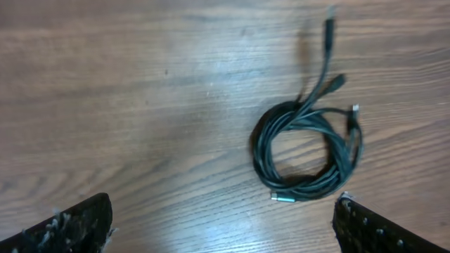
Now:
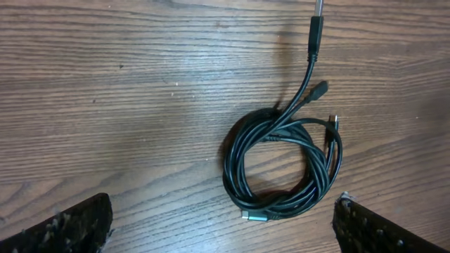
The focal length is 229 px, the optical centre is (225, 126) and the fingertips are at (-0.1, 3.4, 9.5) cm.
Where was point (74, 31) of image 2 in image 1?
[130, 48]
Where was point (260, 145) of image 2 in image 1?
[285, 134]
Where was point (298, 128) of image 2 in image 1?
[319, 117]
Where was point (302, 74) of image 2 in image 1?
[320, 69]
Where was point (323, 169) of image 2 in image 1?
[344, 155]
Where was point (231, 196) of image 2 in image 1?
[261, 179]
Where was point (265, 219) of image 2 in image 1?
[292, 200]
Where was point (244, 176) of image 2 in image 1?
[272, 161]
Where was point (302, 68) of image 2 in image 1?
[320, 64]
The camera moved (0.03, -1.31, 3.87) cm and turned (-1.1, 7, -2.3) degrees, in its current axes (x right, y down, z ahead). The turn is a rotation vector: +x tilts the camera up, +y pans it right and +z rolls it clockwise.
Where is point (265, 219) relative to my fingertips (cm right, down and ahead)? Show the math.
Same point in image 1: (292, 200)
Lens distortion: small
Corrected for the turn = (292, 200) rotated by (1.1, -7, 2.3) degrees = (259, 195)
Parallax in y = 195 - 219 = -24 px
Pixels from centre = 195 - 126 = 69 px
Depth = (focal length * move down - pixels from centre * move ahead) / parallax = (229 * (-1.31) - 69 * 3.87) / (-24) = (-299.99 - 267.03) / (-24) = -567.02 / (-24) = 23.6 cm
Right of the camera = (x - centre x) * depth / focal length = (265 - 225) * 23.6 / 229 = 4.1 cm
Down from the camera = (y - centre y) * depth / focal length = (219 - 126) * 23.6 / 229 = 9.6 cm
From the fingertips = (right, down, depth) - fingertips = (4.1, 9.6, 23.6) - (-0.1, 3.4, 9.5) = (4.2, 6.2, 14.1) cm
Between the fingers? no
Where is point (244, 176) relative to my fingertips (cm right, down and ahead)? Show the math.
Same point in image 1: (272, 161)
Lens distortion: small
Corrected for the turn = (272, 161) rotated by (1.1, -7, 2.3) degrees = (242, 157)
Parallax in y = 157 - 176 = -19 px
Pixels from centre = 157 - 126 = 31 px
Depth = (focal length * move down - pixels from centre * move ahead) / parallax = (229 * (-1.31) - 31 * 3.87) / (-19) = (-299.99 - 119.97) / (-19) = -419.96 / (-19) = 22.1 cm
Right of the camera = (x - centre x) * depth / focal length = (244 - 225) * 22.1 / 229 = 1.8 cm
Down from the camera = (y - centre y) * depth / focal length = (176 - 126) * 22.1 / 229 = 4.8 cm
From the fingertips = (right, down, depth) - fingertips = (1.8, 4.8, 22.1) - (-0.1, 3.4, 9.5) = (1.9, 1.4, 12.6) cm
Between the fingers? no
